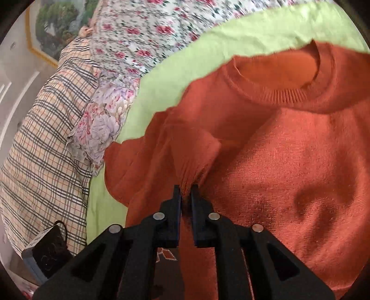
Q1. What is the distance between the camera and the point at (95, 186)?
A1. It's 47.3 cm away.

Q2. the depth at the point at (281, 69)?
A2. Around 12.3 cm.

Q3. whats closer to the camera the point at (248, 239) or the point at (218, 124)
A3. It's the point at (248, 239).

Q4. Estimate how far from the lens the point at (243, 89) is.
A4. Close to 14.6 cm.

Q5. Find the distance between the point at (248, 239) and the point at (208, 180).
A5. Around 6.5 cm, point to point.

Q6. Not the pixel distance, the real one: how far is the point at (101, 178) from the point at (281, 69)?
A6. About 59.5 cm.

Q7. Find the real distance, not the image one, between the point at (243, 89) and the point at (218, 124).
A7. Around 5.5 cm.

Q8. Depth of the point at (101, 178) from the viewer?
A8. 47.3 cm.

